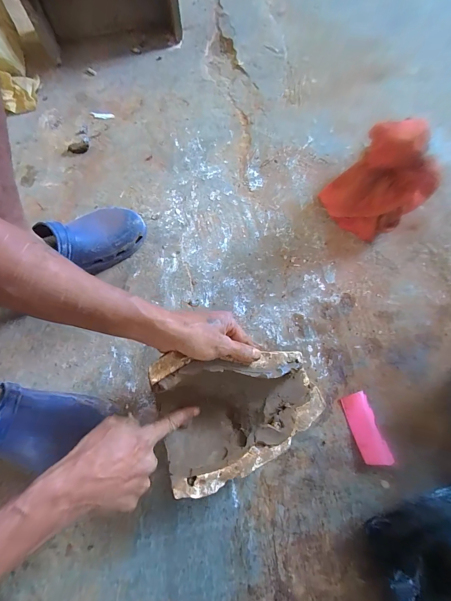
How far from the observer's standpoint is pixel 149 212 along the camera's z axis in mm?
591

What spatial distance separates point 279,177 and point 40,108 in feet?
2.043

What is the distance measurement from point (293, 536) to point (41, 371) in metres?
0.480

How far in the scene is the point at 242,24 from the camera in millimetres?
805

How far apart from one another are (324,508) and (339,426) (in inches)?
4.68

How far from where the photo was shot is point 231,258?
55.1 centimetres

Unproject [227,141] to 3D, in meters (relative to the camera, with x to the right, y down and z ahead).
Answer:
(0.005, -0.372, 0.654)

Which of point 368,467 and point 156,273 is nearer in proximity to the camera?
point 368,467

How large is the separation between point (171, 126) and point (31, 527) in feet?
2.459

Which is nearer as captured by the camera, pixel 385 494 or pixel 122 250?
pixel 385 494

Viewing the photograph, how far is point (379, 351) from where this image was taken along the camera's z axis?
0.473 meters

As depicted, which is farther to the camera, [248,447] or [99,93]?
[99,93]

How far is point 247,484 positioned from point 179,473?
0.128 metres

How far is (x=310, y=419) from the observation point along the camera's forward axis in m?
0.402

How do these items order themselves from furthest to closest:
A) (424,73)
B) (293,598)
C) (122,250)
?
(424,73) > (122,250) > (293,598)

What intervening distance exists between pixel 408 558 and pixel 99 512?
0.429m

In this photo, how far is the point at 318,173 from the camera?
1.964 ft

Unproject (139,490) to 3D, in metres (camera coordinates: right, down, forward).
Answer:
(-0.104, 0.230, 0.333)

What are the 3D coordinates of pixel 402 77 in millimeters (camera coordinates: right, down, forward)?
(442, -554, 687)

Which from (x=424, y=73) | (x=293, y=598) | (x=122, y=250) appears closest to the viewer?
(x=293, y=598)

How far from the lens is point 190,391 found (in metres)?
0.419

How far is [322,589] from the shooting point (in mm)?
372

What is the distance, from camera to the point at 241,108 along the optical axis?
2.242 ft
